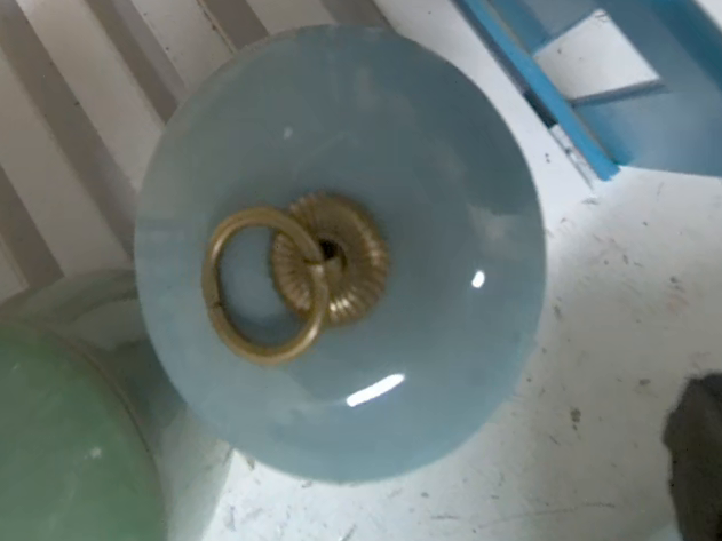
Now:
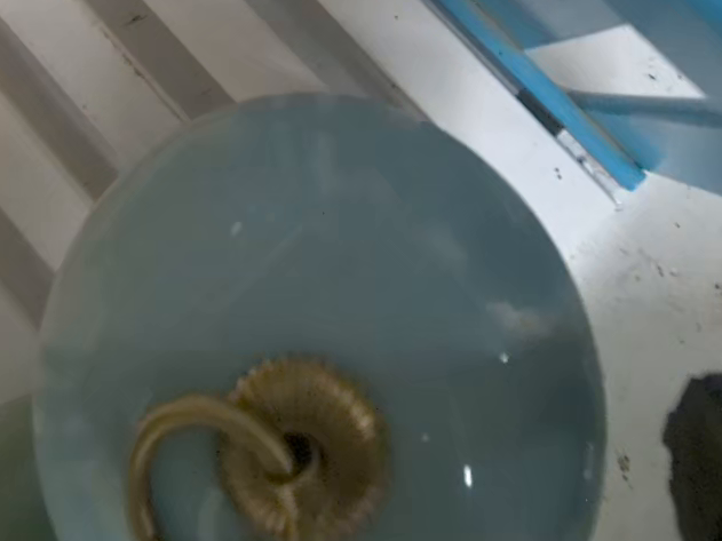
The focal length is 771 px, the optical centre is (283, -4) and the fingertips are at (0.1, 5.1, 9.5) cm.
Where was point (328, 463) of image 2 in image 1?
[347, 265]
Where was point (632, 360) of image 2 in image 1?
[596, 334]
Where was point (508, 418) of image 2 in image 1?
[472, 270]
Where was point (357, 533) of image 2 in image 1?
[360, 319]
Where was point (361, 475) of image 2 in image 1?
[367, 279]
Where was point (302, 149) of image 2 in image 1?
[347, 76]
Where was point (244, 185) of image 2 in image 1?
[300, 97]
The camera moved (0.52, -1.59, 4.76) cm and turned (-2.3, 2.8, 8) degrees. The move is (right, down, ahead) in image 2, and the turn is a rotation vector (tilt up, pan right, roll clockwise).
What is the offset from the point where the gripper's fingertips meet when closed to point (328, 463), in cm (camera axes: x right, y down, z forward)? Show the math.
In image 1: (347, 265)
Lens distortion: small
With the camera's turn undone = (347, 265) rotated by (2.3, -2.8, -8) degrees = (343, 221)
Parallax in y = 221 - 463 = -242 px
Pixels from centre = 221 - (-4) = 225 px
Depth = (focal length × move down - pixels from centre × move ahead) / parallax = (771 × (-1.59) - 225 × 4.76) / (-242) = (-1225.89 - 1071) / (-242) = -2296.89 / (-242) = 9.5 cm
Right of the camera ≈ 0.6 cm
Down from the camera ≈ 5.4 cm
From the fingertips = (right, down, depth) - fingertips = (0.6, 5.4, 9.5) - (0.1, 5.1, 9.5) = (0.5, 0.3, 0.0) cm
Between the fingers? yes
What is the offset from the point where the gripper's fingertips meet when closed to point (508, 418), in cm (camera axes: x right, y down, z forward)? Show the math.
In image 1: (472, 270)
Lens distortion: small
With the camera's turn undone = (472, 270) rotated by (2.3, -2.8, -8) degrees = (464, 207)
Parallax in y = 207 - 418 = -211 px
Pixels from centre = 207 - (-4) = 211 px
Depth = (focal length × move down - pixels from centre × move ahead) / parallax = (771 × (-1.59) - 211 × 4.76) / (-211) = (-1225.89 - 1004.36) / (-211) = -2230.25 / (-211) = 10.6 cm
Right of the camera ≈ 3.1 cm
Down from the camera ≈ 5.4 cm
From the fingertips = (right, down, depth) - fingertips = (3.1, 5.4, 10.6) - (0.1, 5.1, 9.5) = (3.0, 0.3, 1.1) cm
Between the fingers? maybe
